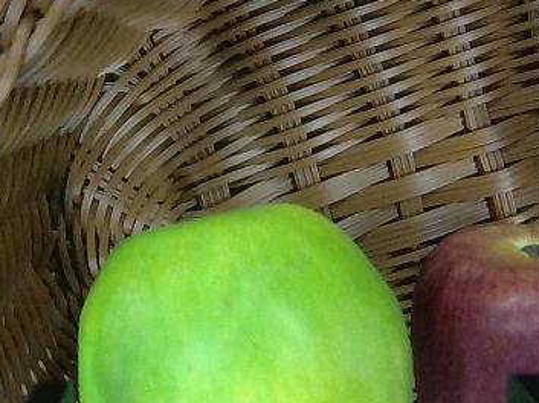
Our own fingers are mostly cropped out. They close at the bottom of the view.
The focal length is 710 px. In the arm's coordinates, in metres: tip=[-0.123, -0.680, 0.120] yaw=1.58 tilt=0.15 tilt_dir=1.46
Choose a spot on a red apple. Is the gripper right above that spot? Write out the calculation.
Red apple: at (513, 298)
Spot straight below the gripper: (229, 267)
Offset right in the image ≈ 0.073 m
Offset up in the image ≈ 0.004 m
Image right, in the arm's axes = (cos(yaw), sin(yaw)) = (cos(1.58), sin(1.58)) = (-0.009, 1.000)
Image up, in the arm's axes = (-sin(yaw), cos(yaw)) = (-1.000, -0.009)
Move = offset right · image right + offset up · image up = 0.073 · (-0.009, 1.000) + 0.004 · (-1.000, -0.009) = (-0.005, 0.073) m
Goal = tip + move = (-0.123, -0.680) + (-0.005, 0.073) = (-0.128, -0.607) m
Distance to move = √((-0.005)² + 0.073²) = 0.073 m
Lined up (within 0.02 m)? 0.073 ≥ 0.02, so no
